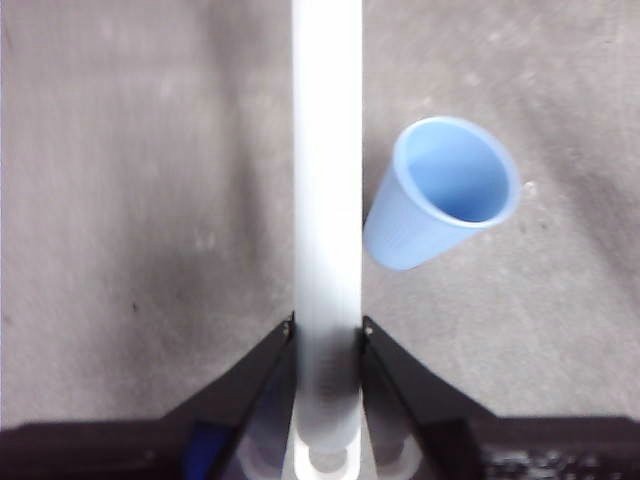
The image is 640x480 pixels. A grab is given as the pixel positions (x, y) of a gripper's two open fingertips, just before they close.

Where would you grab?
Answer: [[372, 192], [495, 227]]

